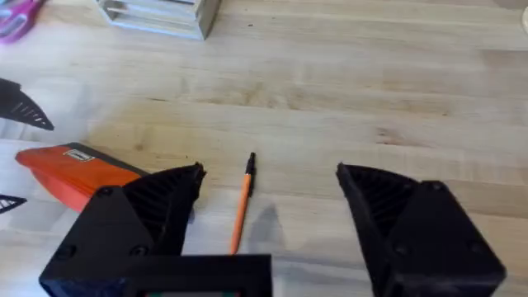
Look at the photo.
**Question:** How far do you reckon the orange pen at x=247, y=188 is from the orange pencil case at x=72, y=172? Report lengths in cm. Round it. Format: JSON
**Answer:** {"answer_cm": 23}

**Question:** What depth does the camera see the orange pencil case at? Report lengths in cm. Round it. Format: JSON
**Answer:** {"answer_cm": 38}

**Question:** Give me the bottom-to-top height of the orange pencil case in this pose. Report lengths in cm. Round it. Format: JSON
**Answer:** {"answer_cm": 9}

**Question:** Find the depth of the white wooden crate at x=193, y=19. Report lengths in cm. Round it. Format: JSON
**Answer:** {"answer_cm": 50}

